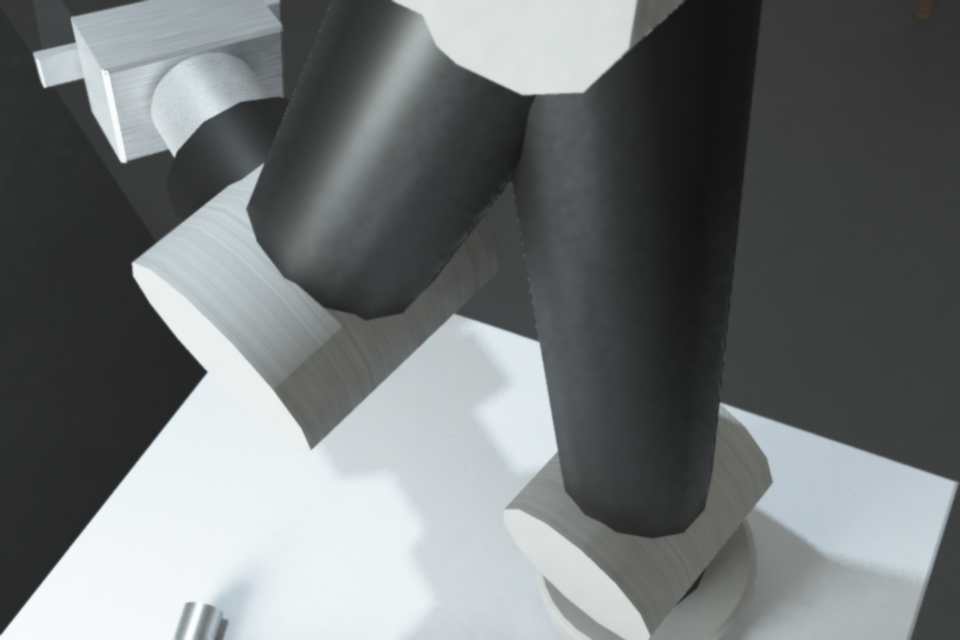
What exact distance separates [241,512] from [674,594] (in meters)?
0.34

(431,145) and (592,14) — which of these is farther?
(431,145)

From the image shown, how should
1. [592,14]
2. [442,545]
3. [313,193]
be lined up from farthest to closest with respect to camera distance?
[442,545], [313,193], [592,14]

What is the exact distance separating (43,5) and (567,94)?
34.5 cm

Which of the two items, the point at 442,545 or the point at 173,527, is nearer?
the point at 442,545

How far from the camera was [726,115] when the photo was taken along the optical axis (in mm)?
280

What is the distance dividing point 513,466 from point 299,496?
15.6 centimetres

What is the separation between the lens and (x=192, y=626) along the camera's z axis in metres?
0.64

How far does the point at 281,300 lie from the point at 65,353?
26.80 inches

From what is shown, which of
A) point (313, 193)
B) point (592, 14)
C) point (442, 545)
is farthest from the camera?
point (442, 545)

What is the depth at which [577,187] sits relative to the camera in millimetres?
292

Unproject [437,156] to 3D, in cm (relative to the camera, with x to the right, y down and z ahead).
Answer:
(-1.2, -4.8, 28.9)

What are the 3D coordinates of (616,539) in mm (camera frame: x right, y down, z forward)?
(68, 109, 491)

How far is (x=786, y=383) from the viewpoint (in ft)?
5.39

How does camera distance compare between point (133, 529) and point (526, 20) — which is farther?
point (133, 529)

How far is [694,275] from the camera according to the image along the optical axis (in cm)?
32.9

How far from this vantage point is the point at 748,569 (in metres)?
0.58

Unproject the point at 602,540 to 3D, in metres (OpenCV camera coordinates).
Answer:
(0.061, 0.110, 0.490)

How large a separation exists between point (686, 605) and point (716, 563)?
0.105 feet

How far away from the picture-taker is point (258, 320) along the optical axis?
1.153 feet

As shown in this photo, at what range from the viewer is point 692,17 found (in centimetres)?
24.2

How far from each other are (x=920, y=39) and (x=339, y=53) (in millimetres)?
2113

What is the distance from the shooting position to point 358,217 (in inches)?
12.52
